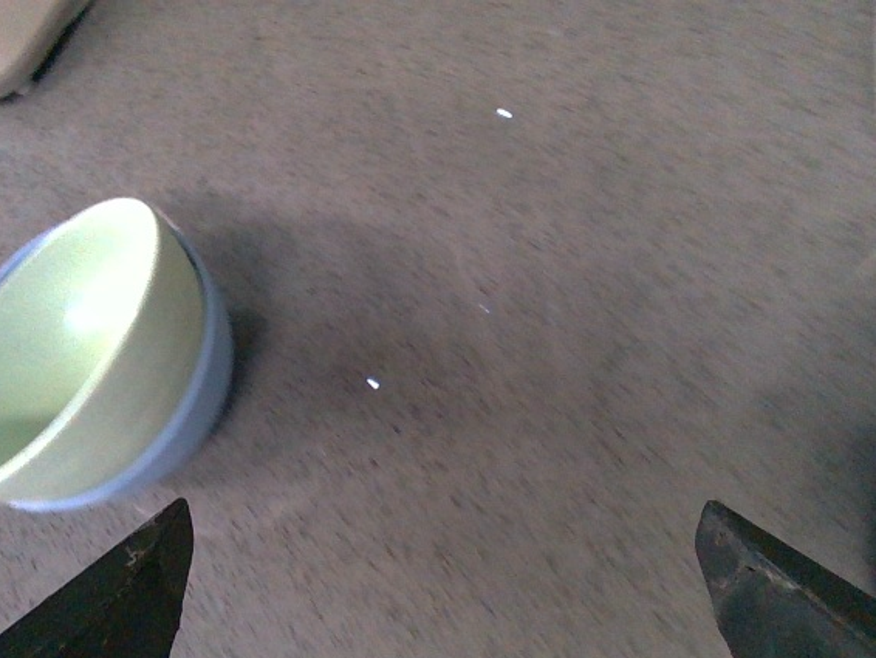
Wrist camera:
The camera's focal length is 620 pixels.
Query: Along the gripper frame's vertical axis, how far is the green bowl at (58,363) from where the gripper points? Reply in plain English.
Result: The gripper should go 7.5cm down.
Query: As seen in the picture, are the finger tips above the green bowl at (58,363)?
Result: No.
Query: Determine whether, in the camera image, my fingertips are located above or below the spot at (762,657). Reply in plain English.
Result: In the camera image, the fingertips are above the spot at (762,657).
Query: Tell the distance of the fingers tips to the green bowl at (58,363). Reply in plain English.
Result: About 26.4cm straight-line.
